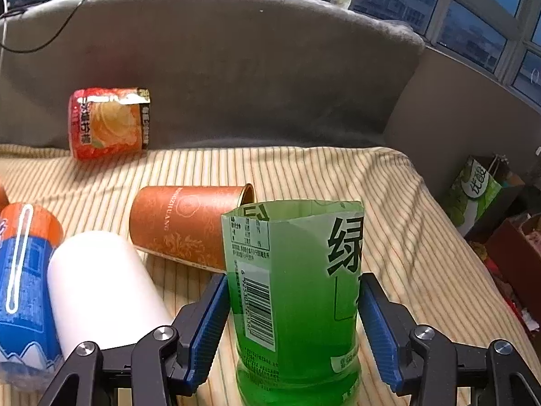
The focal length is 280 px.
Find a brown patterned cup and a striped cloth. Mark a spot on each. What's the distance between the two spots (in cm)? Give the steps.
Brown patterned cup: at (174, 223), depth ≈ 17.1 cm
Striped cloth: at (419, 258), depth ≈ 26.5 cm
Difference across the image ≈ 21.1 cm
Depth difference = 26.5 - 17.1 = 9.4 cm
Distance = √(difference across the image² + depth difference²) = √(21.1² + 9.4²) = 23.1 cm
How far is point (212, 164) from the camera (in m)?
0.304
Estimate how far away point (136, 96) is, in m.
0.258
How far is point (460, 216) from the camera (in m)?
0.602
